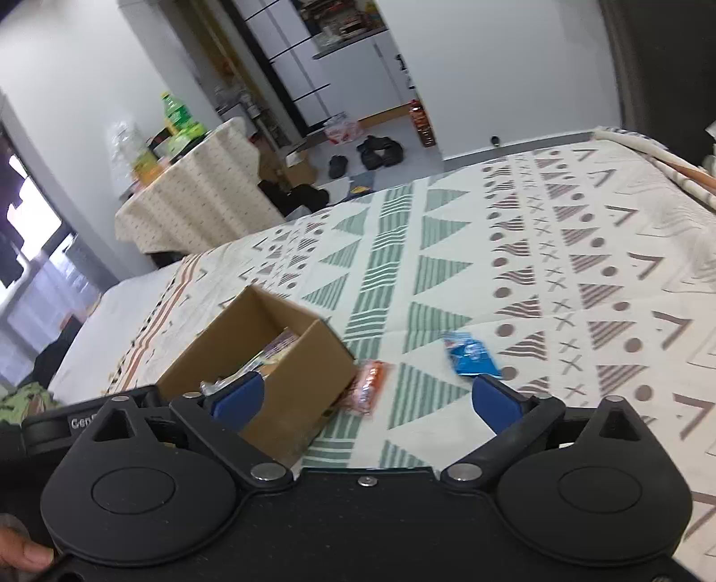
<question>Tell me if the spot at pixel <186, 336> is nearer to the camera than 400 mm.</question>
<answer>No.</answer>
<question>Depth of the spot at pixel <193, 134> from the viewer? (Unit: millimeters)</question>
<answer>About 852 mm.</answer>
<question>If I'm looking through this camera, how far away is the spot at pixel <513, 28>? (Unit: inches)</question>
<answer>About 35.5 in.</answer>
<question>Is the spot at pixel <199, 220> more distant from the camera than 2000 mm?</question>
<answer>No.</answer>
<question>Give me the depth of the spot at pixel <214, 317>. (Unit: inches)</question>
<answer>About 22.4 in.</answer>
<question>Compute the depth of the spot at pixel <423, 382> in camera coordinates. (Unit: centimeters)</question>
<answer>About 29.9 cm.</answer>
